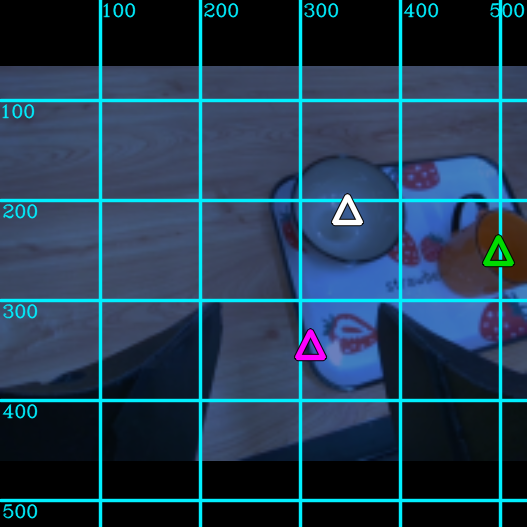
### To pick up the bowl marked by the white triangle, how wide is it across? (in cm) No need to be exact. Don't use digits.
thirteen centimetres

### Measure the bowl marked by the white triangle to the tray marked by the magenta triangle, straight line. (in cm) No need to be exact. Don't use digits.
seventeen centimetres

